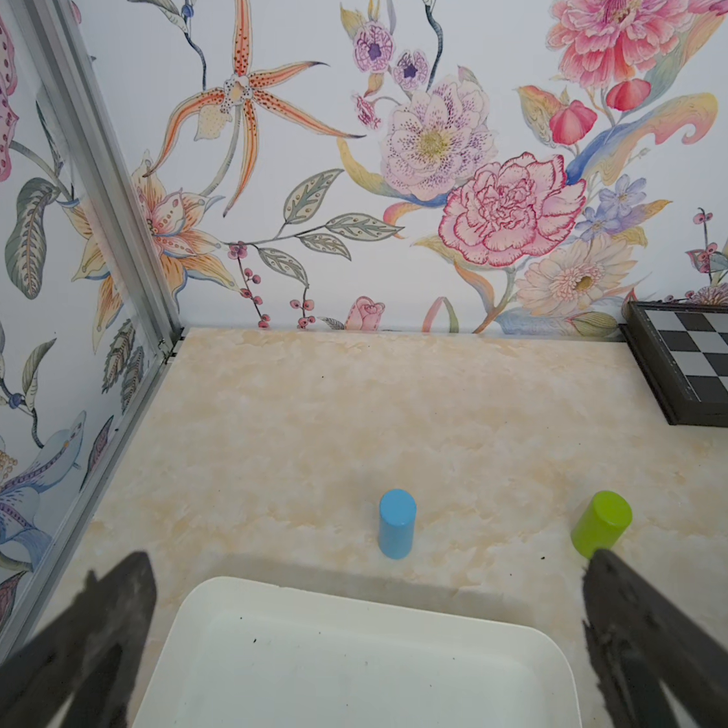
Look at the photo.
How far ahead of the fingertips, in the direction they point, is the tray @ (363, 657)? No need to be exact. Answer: 0.12m
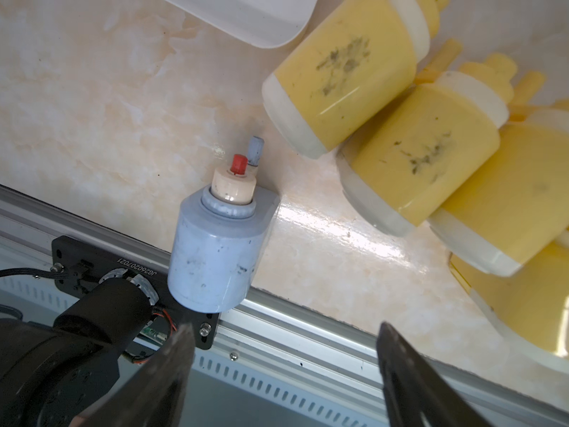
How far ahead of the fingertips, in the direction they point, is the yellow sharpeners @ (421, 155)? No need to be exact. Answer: 0.04m
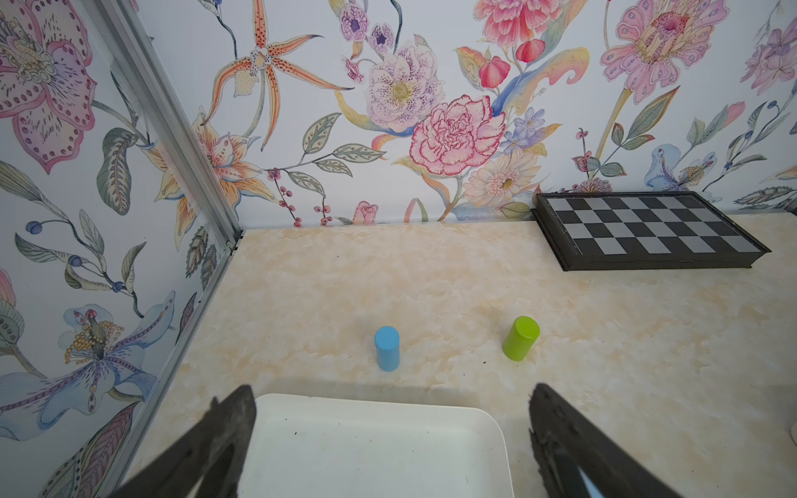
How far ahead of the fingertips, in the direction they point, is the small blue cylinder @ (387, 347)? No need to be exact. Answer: 0.18m
